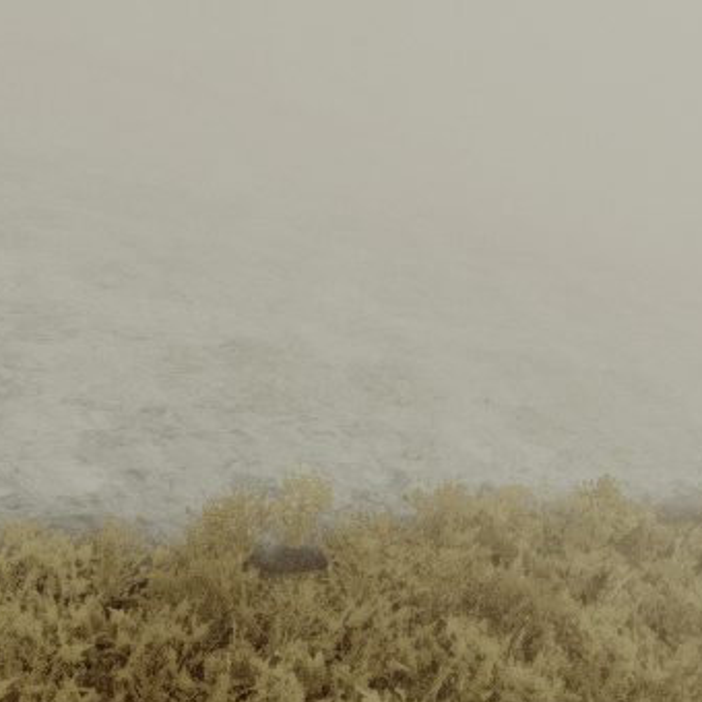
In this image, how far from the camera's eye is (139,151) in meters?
23.5

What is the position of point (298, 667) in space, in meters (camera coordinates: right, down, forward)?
(-0.30, 1.96, 4.18)

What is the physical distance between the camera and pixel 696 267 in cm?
2857

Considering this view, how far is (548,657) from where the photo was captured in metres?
4.35

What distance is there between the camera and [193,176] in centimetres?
2111

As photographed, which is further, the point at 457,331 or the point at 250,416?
the point at 457,331

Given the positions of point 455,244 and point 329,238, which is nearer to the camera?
point 329,238

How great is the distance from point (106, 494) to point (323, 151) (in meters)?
34.4

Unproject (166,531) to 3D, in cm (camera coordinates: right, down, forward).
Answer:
(-145, 145, 558)

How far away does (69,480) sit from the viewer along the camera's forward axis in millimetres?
6081

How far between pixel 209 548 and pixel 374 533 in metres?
1.21

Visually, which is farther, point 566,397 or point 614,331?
point 614,331

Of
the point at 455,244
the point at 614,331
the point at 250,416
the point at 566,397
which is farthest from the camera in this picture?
the point at 455,244

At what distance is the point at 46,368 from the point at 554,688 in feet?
20.7

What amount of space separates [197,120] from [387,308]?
1151 inches

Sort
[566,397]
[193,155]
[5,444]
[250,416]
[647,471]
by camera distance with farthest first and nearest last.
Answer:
1. [193,155]
2. [566,397]
3. [647,471]
4. [250,416]
5. [5,444]

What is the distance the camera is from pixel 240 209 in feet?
59.1

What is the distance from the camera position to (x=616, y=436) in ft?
30.3

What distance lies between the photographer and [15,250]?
1130 cm

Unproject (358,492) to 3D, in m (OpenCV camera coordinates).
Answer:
(0.10, 1.41, 6.66)

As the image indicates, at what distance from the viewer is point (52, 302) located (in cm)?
967

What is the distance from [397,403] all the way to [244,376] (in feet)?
6.59
